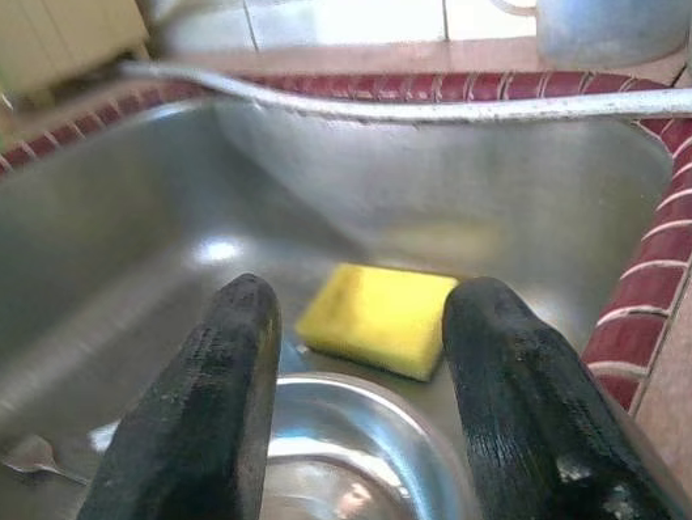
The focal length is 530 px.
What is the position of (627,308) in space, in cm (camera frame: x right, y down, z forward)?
(6.7, 1.2, 12.7)

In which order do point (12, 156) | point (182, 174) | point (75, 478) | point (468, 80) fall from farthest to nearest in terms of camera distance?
1. point (182, 174)
2. point (12, 156)
3. point (75, 478)
4. point (468, 80)

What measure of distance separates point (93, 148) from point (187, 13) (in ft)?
0.520

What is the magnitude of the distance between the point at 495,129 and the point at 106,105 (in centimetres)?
28.9

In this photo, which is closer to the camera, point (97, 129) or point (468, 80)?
point (468, 80)

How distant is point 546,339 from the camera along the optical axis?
74 millimetres

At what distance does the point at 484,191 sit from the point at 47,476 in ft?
1.002

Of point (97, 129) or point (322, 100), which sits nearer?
point (322, 100)

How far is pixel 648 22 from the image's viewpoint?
219mm

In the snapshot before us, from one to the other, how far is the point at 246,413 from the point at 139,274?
1.298 ft

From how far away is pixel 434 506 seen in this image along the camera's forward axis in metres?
0.239

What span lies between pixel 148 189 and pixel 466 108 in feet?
0.897

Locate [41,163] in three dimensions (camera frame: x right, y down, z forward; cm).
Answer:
(-21.8, -6.9, 36.7)

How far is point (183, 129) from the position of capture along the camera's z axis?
39.1cm

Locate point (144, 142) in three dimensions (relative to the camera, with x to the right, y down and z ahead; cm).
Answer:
(-15.5, -9.0, 39.9)

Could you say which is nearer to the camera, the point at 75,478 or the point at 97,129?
the point at 75,478

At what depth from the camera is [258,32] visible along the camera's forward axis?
428mm

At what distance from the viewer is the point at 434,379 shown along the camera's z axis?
30.0 cm

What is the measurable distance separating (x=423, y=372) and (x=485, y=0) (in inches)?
8.66

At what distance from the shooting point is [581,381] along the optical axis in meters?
0.065

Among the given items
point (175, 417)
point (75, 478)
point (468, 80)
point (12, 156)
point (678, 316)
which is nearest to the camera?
point (175, 417)

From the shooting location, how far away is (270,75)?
0.347 metres

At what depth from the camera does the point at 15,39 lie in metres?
0.399
